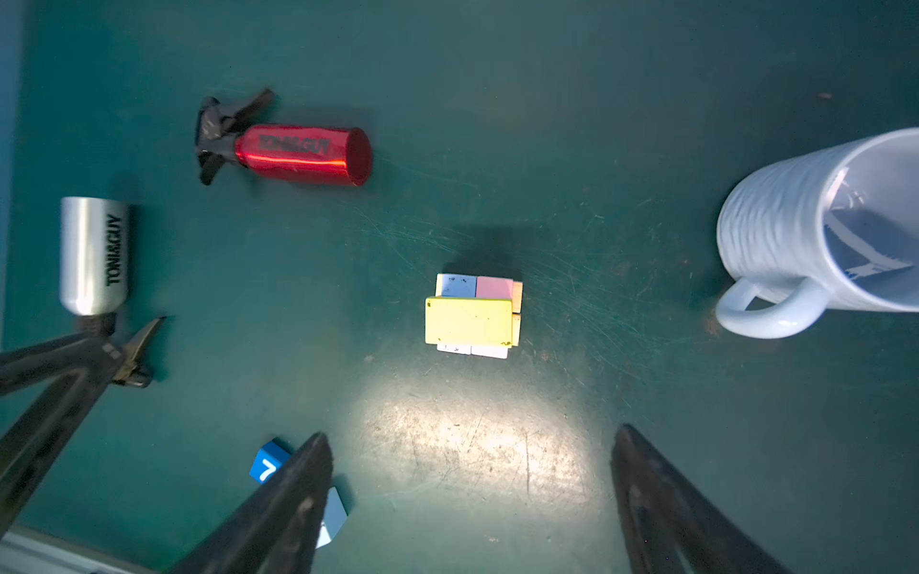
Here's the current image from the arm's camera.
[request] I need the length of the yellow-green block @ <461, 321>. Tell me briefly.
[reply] Around 5.9cm, longest side.
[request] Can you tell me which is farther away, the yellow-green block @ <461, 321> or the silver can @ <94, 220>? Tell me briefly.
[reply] That would be the silver can.
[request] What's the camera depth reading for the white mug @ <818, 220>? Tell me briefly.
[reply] It's 17.6cm away.
